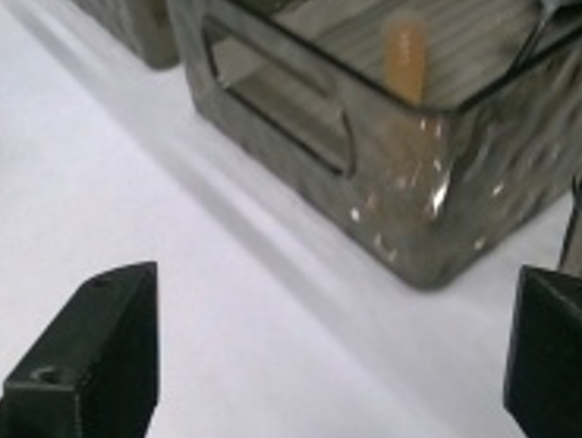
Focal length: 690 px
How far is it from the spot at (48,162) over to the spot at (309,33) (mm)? In the real scene, the spot at (48,162) and the spot at (309,33) are separated by 140 millimeters, point to point.
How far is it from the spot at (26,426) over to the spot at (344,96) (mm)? In the real scene, the spot at (26,426) and the spot at (344,96) are separated by 152 millimeters, point to point.
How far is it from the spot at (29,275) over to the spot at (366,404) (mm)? In the real scene, the spot at (29,275) and the spot at (366,404) are separated by 138 millimeters, point to point.
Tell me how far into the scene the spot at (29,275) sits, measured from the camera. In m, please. The spot at (29,275) sits 0.258 meters from the camera.
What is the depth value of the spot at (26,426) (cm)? The distance from the camera to the spot at (26,426) is 6.7 centimeters.
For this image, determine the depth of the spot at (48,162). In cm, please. The camera is separated from the spot at (48,162) by 30.4 centimeters.
